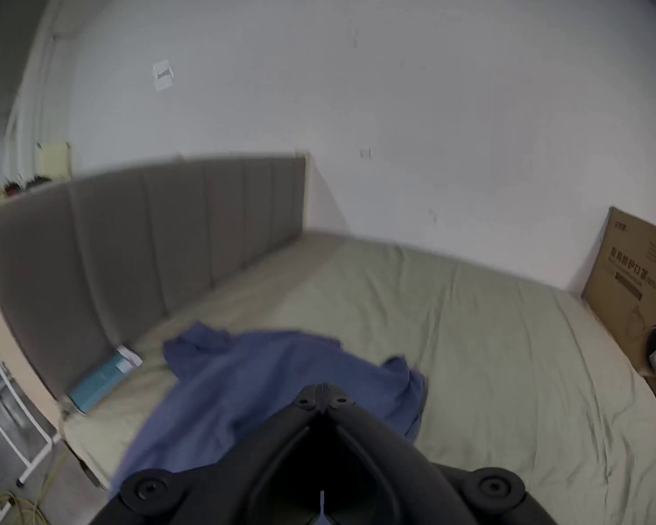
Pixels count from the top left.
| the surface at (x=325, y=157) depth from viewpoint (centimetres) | 108 |
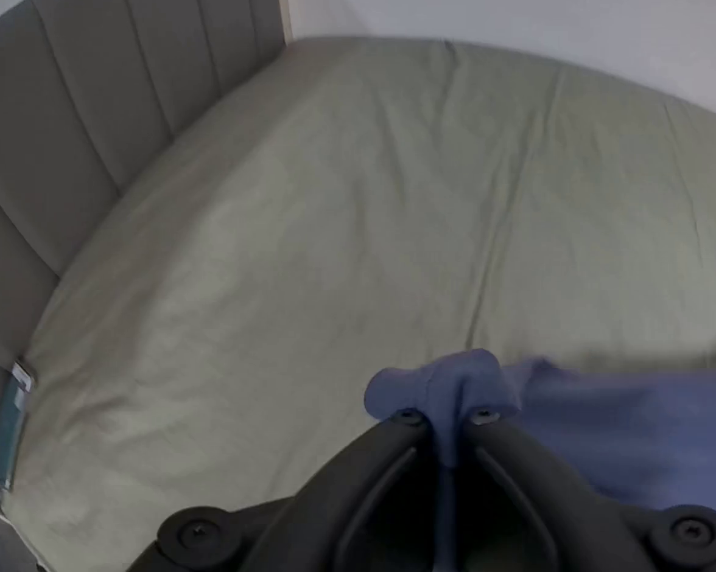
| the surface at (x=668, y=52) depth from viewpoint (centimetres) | 47 |
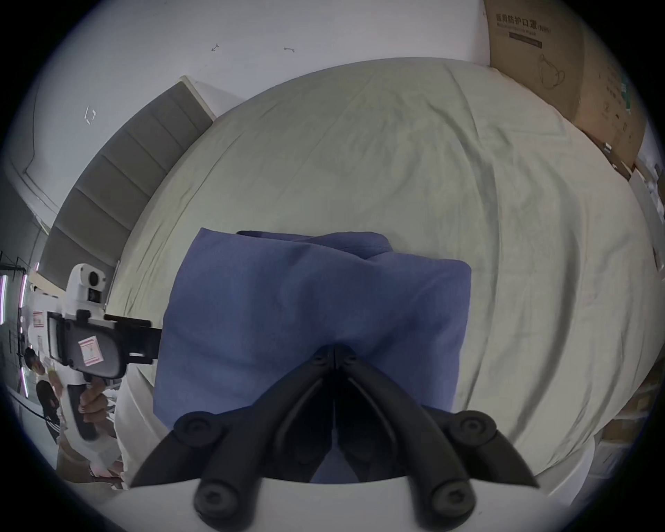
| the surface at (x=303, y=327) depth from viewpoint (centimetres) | 12 |
